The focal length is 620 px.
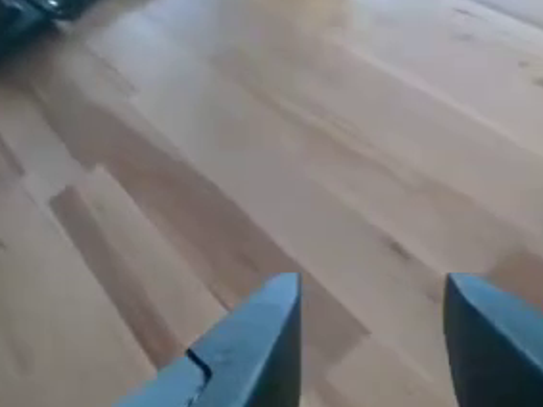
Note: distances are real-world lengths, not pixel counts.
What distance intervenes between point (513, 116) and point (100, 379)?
263 millimetres

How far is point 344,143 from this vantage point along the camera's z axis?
0.37m

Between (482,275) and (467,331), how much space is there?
0.690 feet

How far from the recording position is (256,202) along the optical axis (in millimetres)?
365

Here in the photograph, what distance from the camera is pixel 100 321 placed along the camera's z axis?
34.3 centimetres

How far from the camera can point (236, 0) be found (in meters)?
0.52

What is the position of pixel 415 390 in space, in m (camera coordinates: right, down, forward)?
(0.062, 0.080, 0.263)

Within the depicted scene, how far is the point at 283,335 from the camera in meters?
0.08

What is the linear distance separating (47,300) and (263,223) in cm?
13.1

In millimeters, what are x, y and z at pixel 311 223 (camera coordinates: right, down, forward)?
(23, 11, 341)

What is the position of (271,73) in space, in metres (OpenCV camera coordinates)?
(0.001, -0.092, 0.442)

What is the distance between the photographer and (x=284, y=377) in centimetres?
8.2

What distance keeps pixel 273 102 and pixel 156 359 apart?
18.8 cm

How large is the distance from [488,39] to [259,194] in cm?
18.3

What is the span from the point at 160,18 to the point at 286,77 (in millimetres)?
167

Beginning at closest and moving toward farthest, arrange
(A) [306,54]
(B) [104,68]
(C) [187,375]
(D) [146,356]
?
(C) [187,375] → (D) [146,356] → (A) [306,54] → (B) [104,68]

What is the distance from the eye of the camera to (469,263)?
293mm

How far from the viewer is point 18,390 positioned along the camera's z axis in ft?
1.08

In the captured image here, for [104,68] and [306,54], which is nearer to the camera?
[306,54]

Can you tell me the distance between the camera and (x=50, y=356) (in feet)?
1.11

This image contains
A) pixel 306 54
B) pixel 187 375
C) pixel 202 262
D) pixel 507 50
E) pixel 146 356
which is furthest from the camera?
pixel 306 54

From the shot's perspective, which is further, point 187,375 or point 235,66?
point 235,66

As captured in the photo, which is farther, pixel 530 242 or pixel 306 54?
pixel 306 54
